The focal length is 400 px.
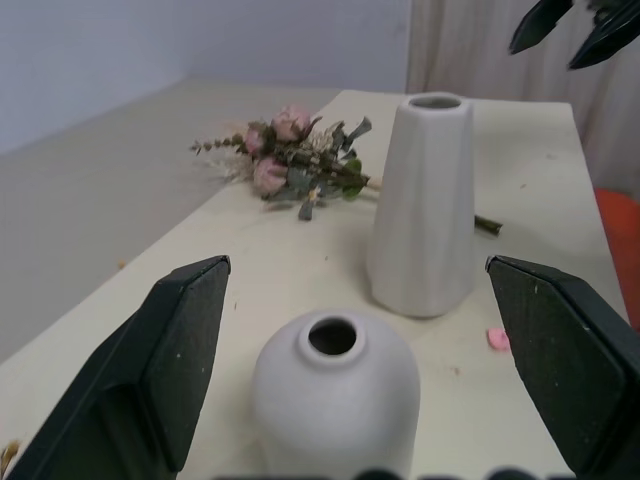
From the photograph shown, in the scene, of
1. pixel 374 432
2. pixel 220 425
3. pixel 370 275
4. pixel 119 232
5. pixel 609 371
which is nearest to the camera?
pixel 609 371

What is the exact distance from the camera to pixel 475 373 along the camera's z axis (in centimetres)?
24.0

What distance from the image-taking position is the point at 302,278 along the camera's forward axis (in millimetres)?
317

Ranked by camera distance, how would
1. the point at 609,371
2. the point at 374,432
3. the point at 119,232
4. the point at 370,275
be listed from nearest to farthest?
the point at 609,371 < the point at 374,432 < the point at 370,275 < the point at 119,232

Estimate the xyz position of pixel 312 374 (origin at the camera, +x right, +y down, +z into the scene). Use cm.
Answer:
(-0.3, 5.0, 14.7)

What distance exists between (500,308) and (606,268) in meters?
0.274

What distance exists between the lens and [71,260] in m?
0.352

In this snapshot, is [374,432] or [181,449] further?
[374,432]

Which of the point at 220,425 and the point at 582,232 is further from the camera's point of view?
the point at 582,232

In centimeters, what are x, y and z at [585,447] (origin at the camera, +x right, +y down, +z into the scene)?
(4.6, 3.5, 6.7)

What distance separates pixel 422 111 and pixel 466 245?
0.290 ft

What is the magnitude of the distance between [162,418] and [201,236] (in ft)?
1.067

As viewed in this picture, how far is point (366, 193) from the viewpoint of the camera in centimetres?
42.3

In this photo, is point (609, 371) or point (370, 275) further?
point (370, 275)

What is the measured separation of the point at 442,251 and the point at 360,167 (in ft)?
0.594

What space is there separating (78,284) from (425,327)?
0.918 feet

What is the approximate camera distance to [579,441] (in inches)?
2.70

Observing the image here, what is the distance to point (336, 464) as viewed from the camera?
0.140 metres

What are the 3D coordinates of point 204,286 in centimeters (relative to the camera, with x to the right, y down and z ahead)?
(-2.5, 1.0, 8.5)

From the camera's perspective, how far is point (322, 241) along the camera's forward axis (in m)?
0.358

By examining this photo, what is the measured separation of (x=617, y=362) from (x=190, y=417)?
7.4 centimetres

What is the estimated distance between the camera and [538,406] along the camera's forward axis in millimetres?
81

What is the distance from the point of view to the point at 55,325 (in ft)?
0.949
